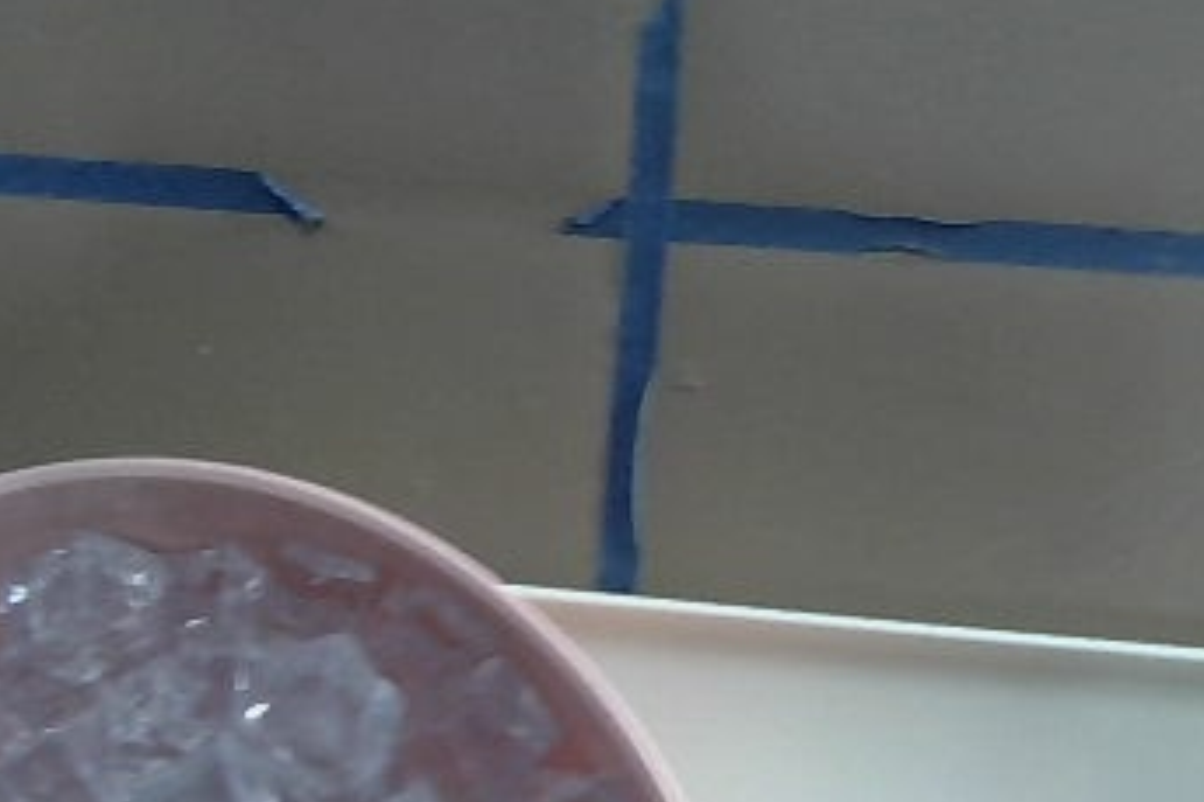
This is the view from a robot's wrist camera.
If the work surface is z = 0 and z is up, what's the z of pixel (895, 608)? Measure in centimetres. 0.0
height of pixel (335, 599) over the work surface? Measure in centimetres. 6.2
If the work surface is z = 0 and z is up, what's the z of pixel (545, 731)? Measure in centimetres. 6.4
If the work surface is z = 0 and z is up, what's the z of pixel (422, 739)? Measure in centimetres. 5.7
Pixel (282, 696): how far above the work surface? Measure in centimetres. 6.0
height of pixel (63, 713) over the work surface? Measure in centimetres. 5.8
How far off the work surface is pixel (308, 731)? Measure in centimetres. 6.0
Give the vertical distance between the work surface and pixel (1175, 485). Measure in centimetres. 0.0
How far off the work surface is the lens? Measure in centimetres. 36.9
